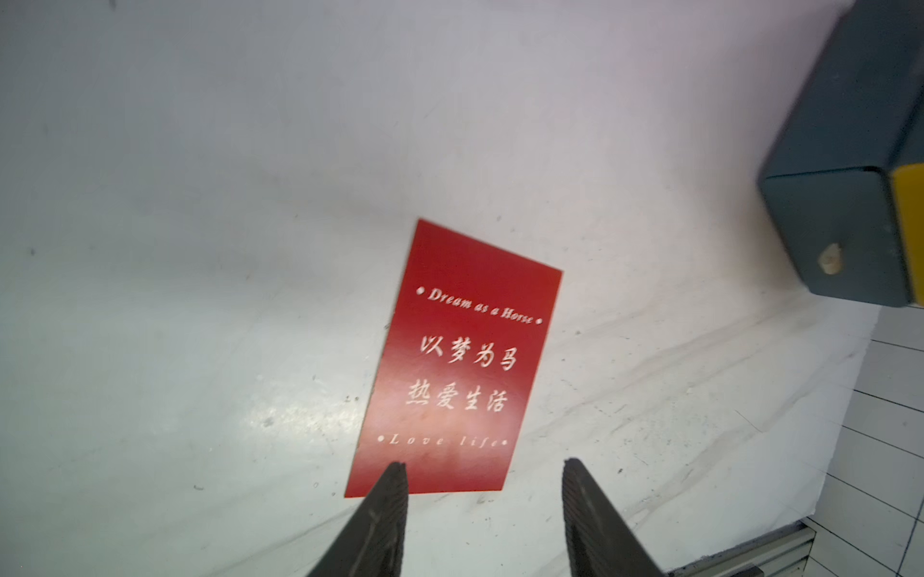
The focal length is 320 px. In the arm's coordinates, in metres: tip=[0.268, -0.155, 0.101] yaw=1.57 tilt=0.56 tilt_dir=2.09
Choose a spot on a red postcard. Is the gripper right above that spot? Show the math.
Red postcard: pixel (476, 297)
Going straight down, the gripper lands at: (397, 364)
Gap right in the image ≈ 0.046 m
Gap up in the image ≈ 0.028 m
Image right, in the arm's axes = (cos(yaw), sin(yaw)) = (cos(1.57), sin(1.57)) = (0.001, 1.000)
Image up, in the arm's axes = (-sin(yaw), cos(yaw)) = (-1.000, 0.001)
Move = gap right × image right + gap up × image up = 0.046 × (0.001, 1.000) + 0.028 × (-1.000, 0.001) = (-0.028, 0.046) m
Goal = tip + move = (0.268, -0.155) + (-0.028, 0.046) = (0.240, -0.109) m
Distance to move = √((-0.028)² + 0.046²) = 0.054 m
Lined up (within 0.02 m)? 0.054 ≥ 0.02, so no
